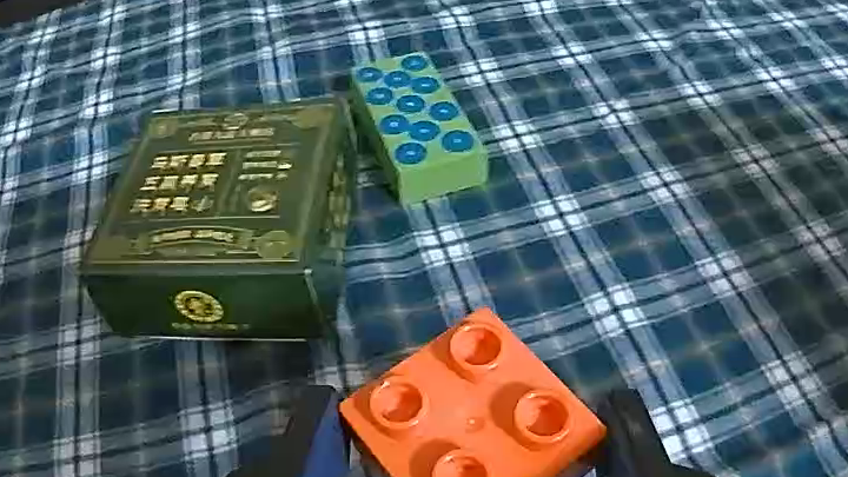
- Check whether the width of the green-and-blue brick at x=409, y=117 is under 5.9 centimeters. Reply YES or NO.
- YES
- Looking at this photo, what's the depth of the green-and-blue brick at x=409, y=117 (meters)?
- 0.234 meters
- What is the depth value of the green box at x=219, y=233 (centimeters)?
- 17.4 centimeters
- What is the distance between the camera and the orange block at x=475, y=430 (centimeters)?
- 10.5 centimeters
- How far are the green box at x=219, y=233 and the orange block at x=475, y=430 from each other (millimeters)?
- 97 millimeters
